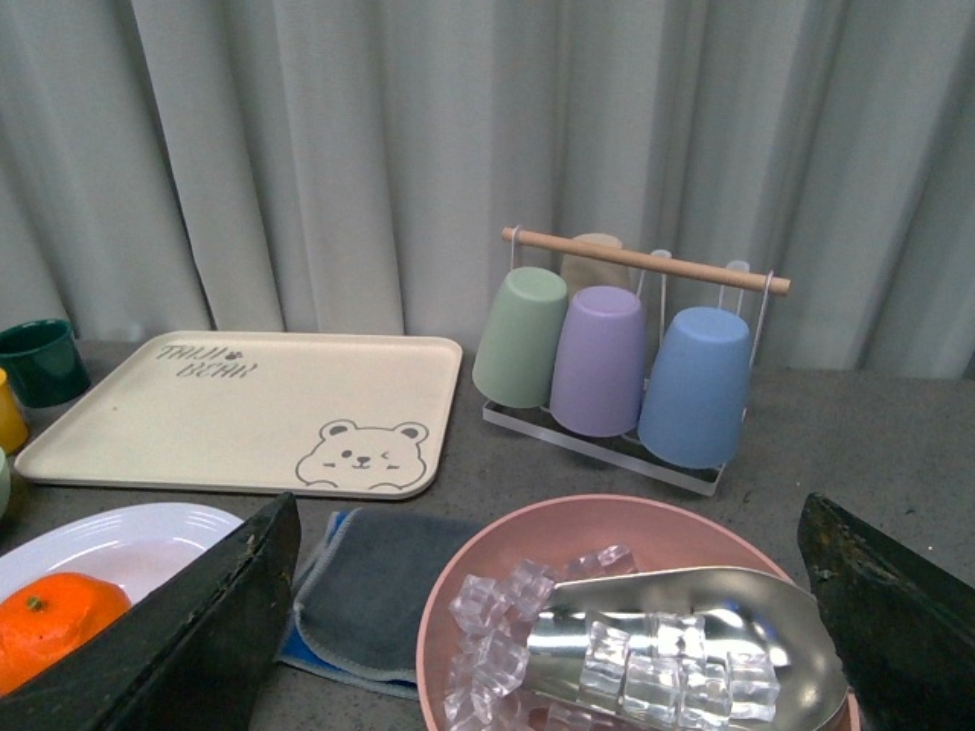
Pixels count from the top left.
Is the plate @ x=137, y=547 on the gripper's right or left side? Left.
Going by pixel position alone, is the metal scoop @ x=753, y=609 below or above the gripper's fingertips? Below.
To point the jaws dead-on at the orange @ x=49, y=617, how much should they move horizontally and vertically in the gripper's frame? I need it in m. 0.261 meters to the left and 0.226 meters down.
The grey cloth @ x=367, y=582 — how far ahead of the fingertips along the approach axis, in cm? 21.6 centimeters.
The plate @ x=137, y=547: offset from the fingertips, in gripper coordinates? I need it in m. 0.267 meters to the left, 0.264 meters down and 0.243 meters forward.
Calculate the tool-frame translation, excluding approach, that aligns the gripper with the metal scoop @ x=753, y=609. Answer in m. 0.122 meters to the right and 0.179 meters down.
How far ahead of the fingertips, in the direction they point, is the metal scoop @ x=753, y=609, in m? 0.123 meters.
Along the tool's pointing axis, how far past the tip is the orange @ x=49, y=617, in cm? 15.2 centimeters.
